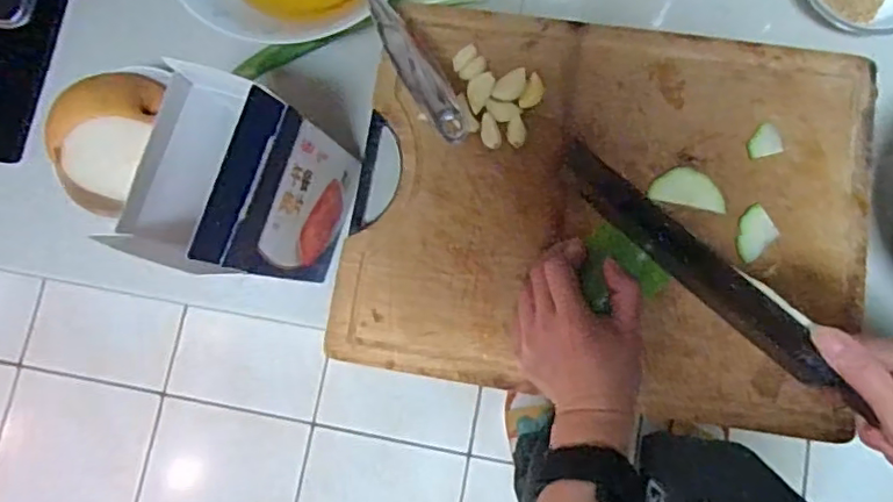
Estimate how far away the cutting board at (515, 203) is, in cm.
52.8
